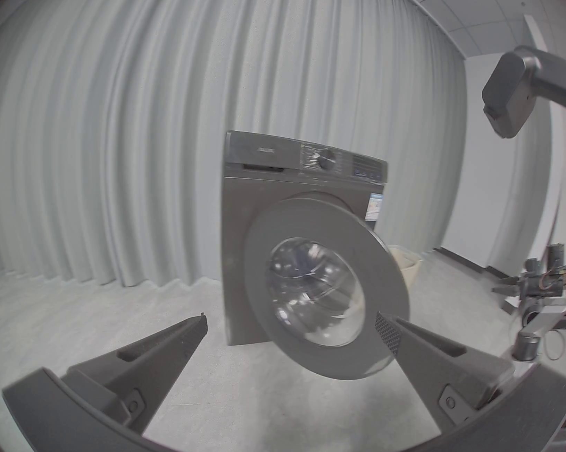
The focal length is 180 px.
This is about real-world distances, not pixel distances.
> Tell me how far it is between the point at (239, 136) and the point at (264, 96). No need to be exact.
About 61 centimeters
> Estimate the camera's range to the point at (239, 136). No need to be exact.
About 44 centimeters
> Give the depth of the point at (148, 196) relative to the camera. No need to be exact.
About 82 centimeters
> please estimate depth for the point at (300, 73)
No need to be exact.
About 84 centimeters
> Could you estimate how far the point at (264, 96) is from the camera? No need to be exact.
About 84 centimeters
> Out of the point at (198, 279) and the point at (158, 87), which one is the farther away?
The point at (198, 279)
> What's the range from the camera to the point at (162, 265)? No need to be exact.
About 98 centimeters
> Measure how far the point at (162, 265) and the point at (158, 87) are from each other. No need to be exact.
About 101 centimeters
